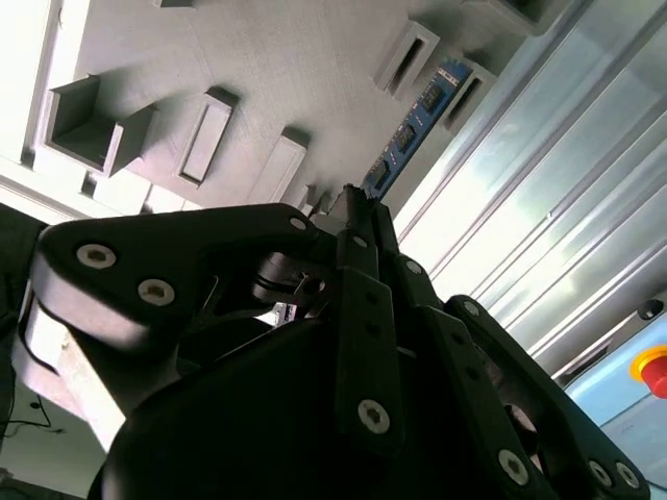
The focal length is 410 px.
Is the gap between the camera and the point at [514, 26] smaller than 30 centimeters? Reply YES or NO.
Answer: YES
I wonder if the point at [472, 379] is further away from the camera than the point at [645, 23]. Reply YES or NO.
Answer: NO
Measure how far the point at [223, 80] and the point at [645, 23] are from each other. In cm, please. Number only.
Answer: 22.7
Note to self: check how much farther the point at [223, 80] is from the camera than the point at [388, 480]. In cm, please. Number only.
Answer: 16.5
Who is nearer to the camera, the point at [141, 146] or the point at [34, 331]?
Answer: point at [34, 331]
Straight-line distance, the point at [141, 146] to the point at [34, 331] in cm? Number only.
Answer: 19.6
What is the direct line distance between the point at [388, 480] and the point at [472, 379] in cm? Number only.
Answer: 3.0
